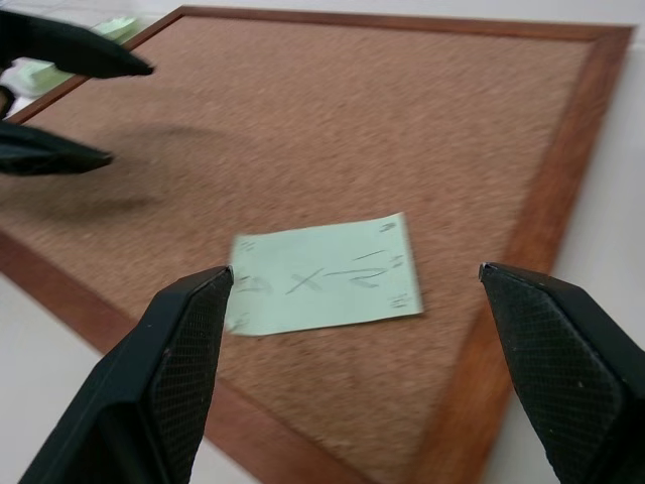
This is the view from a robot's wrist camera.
range to the surface at [342, 303] = 15 centimetres.
depth separation the surface at [87, 310] to the surface at [504, 76] = 5 centimetres.
the surface at [271, 63] depth estimate = 29 centimetres.
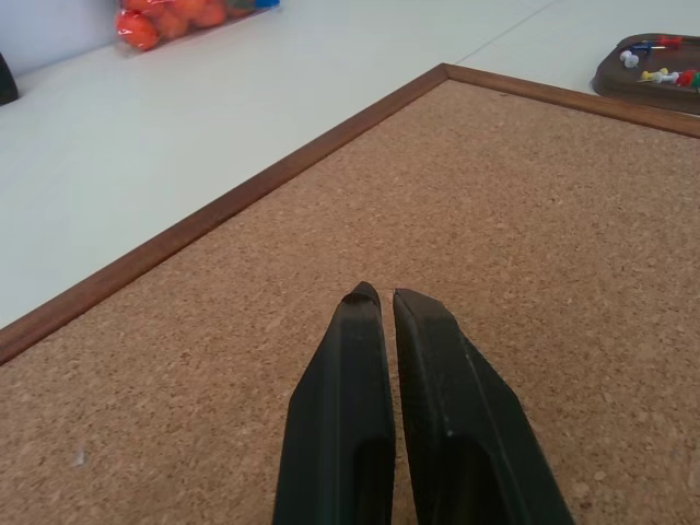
range to the surface at [8, 409] = 15 centimetres.
depth separation the surface at [594, 388] to the surface at [544, 202] = 6 centimetres.
the surface at [510, 362] depth estimate = 14 centimetres.
